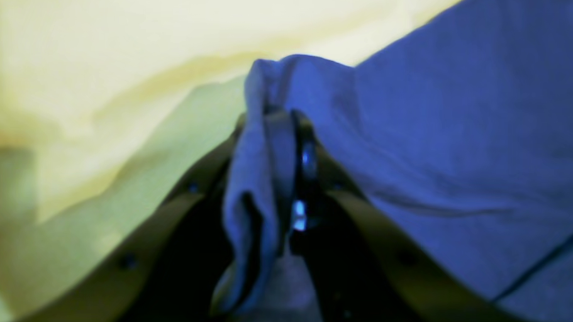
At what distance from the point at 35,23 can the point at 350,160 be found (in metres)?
0.141

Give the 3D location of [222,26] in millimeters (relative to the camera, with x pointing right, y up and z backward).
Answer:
(-28, 60, -149)

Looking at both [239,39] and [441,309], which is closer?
[441,309]

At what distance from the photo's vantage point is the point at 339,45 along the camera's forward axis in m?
0.181

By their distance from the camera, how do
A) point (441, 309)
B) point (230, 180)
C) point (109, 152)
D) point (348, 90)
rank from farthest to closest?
point (348, 90)
point (109, 152)
point (230, 180)
point (441, 309)

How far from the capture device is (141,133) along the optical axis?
0.131 meters

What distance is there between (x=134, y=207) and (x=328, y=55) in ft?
0.386

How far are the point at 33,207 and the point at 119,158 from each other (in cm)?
3.2

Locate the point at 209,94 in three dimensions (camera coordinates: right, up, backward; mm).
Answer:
(-33, 29, -145)

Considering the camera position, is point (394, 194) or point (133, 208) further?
point (394, 194)

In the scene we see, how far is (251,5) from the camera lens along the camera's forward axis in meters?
0.157

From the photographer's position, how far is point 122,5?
12.9cm

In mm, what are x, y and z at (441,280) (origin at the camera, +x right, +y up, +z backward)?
(28, -21, -63)

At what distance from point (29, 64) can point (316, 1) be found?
13.1 cm

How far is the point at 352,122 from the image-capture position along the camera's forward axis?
0.173 meters

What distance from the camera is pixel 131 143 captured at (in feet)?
0.422

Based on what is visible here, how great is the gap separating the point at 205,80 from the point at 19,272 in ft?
0.319

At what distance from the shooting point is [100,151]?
123 millimetres

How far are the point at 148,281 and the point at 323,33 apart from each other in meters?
0.152

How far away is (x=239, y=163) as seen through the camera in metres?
0.092

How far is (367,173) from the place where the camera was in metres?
0.177

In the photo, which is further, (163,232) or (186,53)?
(186,53)

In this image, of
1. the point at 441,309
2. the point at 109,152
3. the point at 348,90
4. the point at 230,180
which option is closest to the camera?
the point at 441,309
